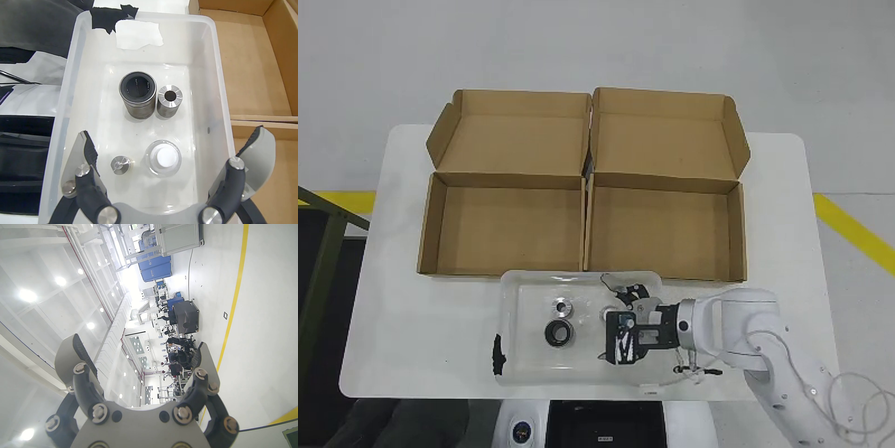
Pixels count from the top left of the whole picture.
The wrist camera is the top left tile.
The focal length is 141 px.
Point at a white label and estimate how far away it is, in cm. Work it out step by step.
Location: (137, 34)
Edges: (116, 36), (159, 32)
Span in the image = √((159 - 116)² + (36 - 32)²) = 43 px
True span ≈ 7.1 cm
Distance = focal length · true span / span in the image = 141 · 7.1 / 43 = 23.3 cm
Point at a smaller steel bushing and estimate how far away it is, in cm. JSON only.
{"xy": [170, 101], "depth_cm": 22.4}
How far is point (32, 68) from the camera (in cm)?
88.3
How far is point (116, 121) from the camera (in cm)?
25.0
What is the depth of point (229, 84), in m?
0.28
